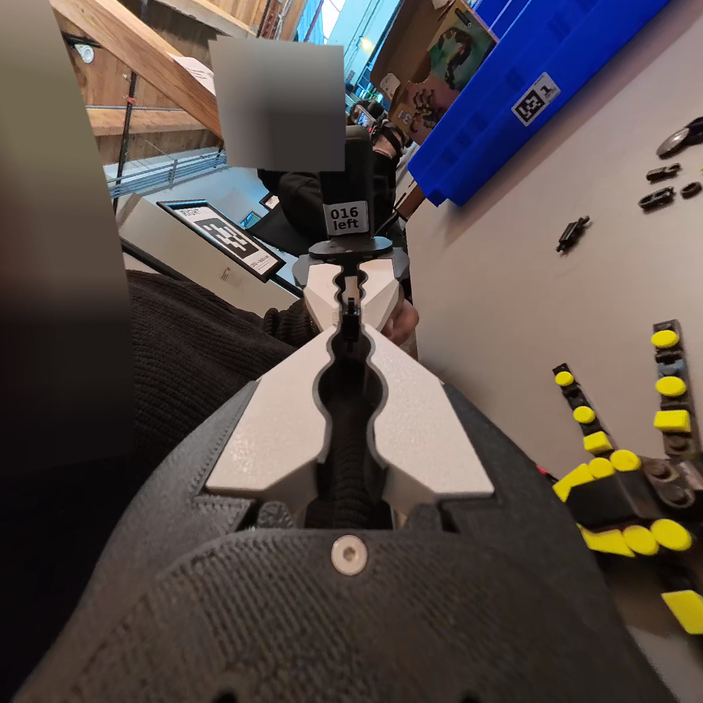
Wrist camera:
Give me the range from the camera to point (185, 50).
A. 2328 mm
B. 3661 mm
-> B. 3661 mm
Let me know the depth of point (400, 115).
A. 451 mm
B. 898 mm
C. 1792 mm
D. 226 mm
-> A. 451 mm
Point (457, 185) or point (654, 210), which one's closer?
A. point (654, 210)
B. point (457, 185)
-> A. point (654, 210)
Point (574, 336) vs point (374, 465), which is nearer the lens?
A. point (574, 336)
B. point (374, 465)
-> B. point (374, 465)
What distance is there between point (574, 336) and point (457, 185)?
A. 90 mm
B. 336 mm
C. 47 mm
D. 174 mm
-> B. 336 mm
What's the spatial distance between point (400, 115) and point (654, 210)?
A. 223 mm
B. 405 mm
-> B. 405 mm
